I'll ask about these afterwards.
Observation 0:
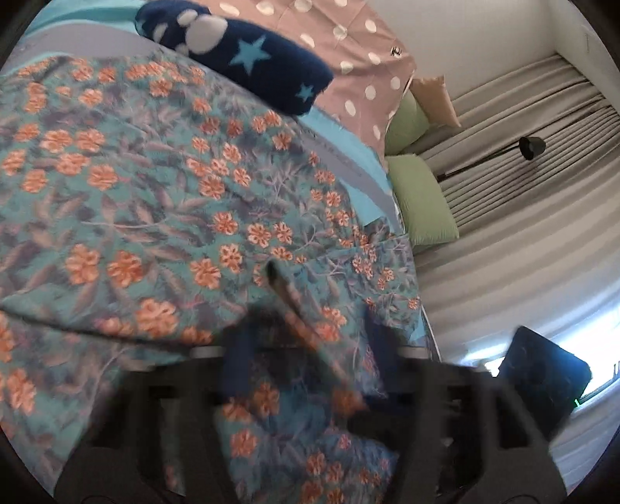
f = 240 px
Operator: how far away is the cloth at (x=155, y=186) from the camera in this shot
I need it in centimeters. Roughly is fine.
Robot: In this image, the depth of the cloth at (x=155, y=186) is roughly 13 cm.
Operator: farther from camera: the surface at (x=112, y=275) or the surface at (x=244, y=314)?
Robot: Ranking the surface at (x=112, y=275) and the surface at (x=244, y=314) by depth, the farther comes out as the surface at (x=244, y=314).
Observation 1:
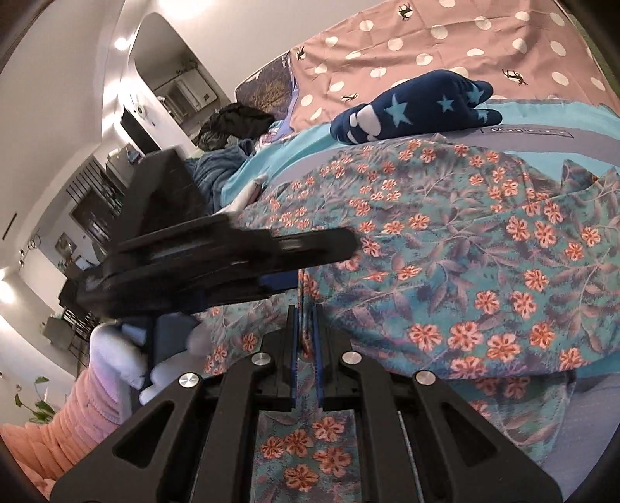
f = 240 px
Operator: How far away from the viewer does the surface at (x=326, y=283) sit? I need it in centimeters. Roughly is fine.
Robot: The scene depth at the surface at (x=326, y=283) is 21 cm.
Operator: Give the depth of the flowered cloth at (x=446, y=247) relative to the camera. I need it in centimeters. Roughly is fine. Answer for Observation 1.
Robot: In camera coordinates, the flowered cloth at (x=446, y=247) has a depth of 17 cm.
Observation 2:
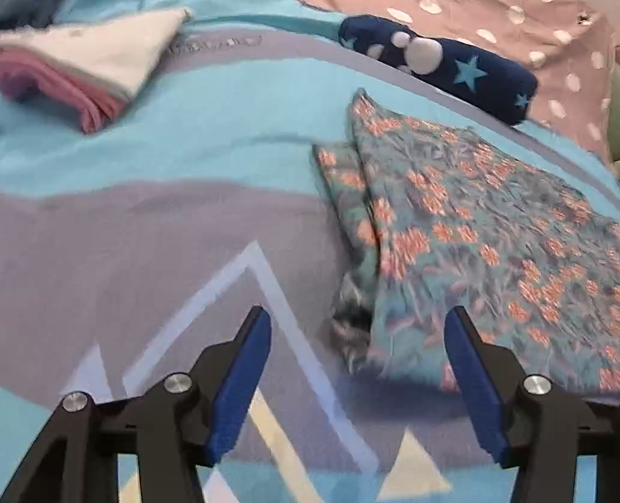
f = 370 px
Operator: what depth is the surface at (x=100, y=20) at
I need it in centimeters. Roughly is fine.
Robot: The depth of the surface at (x=100, y=20) is 51 cm.
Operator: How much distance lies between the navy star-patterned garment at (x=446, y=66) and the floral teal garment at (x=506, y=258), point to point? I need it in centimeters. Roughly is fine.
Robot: A string stretched from the navy star-patterned garment at (x=446, y=66) to the floral teal garment at (x=506, y=258) would measure 39 cm.
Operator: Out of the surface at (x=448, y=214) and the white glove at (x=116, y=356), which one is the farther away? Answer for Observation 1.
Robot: Measured from the camera, the farther of the surface at (x=448, y=214) and the white glove at (x=116, y=356) is the surface at (x=448, y=214).
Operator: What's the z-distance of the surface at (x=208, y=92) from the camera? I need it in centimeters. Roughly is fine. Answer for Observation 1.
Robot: Looking through the camera, the surface at (x=208, y=92) is about 310 cm away.
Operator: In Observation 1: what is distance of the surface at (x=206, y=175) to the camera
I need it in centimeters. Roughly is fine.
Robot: The z-distance from the camera to the surface at (x=206, y=175) is 89 cm.
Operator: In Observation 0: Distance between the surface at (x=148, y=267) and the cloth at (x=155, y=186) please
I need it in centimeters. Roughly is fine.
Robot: The Euclidean distance from the surface at (x=148, y=267) to the cloth at (x=155, y=186) measures 6 cm.
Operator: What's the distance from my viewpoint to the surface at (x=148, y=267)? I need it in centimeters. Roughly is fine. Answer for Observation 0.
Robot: The surface at (x=148, y=267) has a depth from the camera of 11 cm.
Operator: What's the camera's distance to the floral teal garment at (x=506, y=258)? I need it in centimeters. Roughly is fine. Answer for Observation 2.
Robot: The distance from the camera to the floral teal garment at (x=506, y=258) is 26 cm.
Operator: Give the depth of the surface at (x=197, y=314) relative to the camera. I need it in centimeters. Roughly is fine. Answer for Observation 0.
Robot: Measured from the camera, the surface at (x=197, y=314) is 12 cm away.
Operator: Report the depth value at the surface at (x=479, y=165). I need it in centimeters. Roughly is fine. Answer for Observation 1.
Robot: The surface at (x=479, y=165) appears at a camera distance of 19 cm.
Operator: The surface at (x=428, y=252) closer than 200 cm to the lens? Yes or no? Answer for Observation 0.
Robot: yes
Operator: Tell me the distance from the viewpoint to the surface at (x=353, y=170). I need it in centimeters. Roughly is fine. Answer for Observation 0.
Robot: The picture puts the surface at (x=353, y=170) at a depth of 43 cm.
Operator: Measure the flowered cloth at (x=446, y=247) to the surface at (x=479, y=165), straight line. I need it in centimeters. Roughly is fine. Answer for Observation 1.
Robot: The surface at (x=479, y=165) lies at a distance from the flowered cloth at (x=446, y=247) of about 11 cm.
